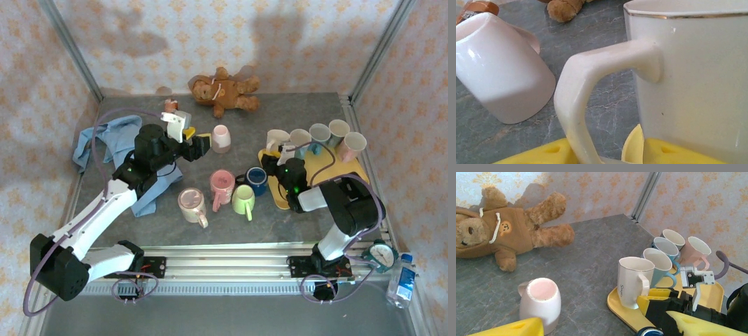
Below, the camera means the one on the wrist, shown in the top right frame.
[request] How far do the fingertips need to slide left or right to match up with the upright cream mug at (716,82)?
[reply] That's 3 centimeters to the right.
